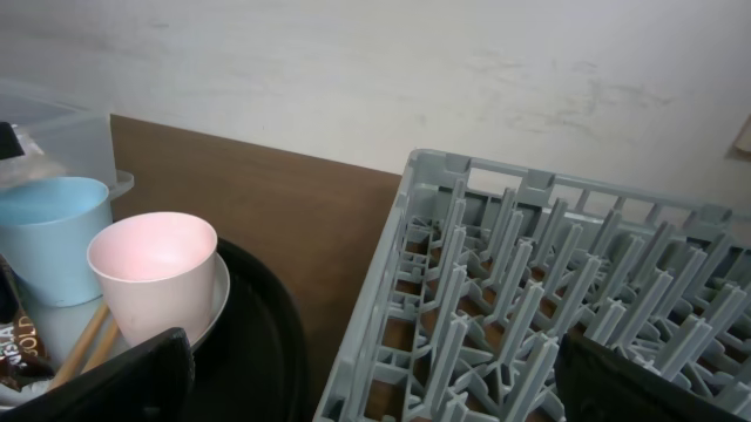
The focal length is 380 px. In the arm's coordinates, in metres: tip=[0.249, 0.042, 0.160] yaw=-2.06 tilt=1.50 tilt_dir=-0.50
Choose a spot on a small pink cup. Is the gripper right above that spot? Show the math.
Small pink cup: at (149, 256)
Spot straight below the gripper: below the image
Error right in the image ≈ -0.153 m
Error up in the image ≈ 0.160 m
Image right, in the arm's axes = (cos(yaw), sin(yaw)) = (cos(-2.06), sin(-2.06)) = (-0.470, -0.883)
Image up, in the arm's axes = (-sin(yaw), cos(yaw)) = (0.883, -0.470)
Move = error right × image right + error up × image up = -0.153 × (-0.470, -0.883) + 0.160 × (0.883, -0.470) = (0.213, 0.060) m
New position = tip + move = (0.249, 0.042) + (0.213, 0.060) = (0.462, 0.102) m
Length of the move = √(0.213² + 0.060²) = 0.221 m
Lined up (within 0.02 m)? 0.221 ≥ 0.02, so no
